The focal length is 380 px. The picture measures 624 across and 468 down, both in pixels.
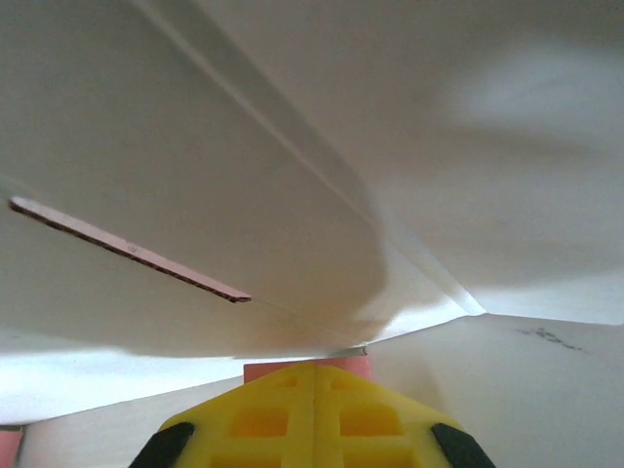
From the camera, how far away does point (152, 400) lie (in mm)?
143

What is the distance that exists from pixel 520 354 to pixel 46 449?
8.14 inches

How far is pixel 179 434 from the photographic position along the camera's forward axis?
0.061m

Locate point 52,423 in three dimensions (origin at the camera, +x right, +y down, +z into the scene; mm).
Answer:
(-122, 87, 178)

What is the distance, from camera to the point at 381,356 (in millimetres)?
103

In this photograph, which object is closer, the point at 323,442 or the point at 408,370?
the point at 323,442

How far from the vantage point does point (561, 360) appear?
8.0 centimetres

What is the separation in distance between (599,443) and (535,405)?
0.011 meters

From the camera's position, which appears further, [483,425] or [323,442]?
[483,425]

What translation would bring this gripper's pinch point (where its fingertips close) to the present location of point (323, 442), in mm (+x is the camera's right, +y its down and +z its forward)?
(1, -4, -34)

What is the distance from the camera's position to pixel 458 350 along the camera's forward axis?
3.59 inches

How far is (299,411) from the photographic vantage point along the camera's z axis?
0.068 m

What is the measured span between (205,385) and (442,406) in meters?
0.081

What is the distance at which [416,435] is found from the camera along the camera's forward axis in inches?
2.39

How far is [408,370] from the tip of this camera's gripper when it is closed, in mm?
25

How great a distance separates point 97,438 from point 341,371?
0.132 meters

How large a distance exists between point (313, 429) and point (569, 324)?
58mm

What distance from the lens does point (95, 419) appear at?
0.161 metres

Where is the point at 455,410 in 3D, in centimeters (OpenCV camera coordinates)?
(3.3, 4.0, 8.8)

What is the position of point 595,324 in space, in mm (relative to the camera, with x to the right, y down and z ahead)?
(58, 18, 78)

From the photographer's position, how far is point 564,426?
7.7cm

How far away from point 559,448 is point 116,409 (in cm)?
15.3

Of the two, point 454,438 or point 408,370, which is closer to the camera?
point 454,438
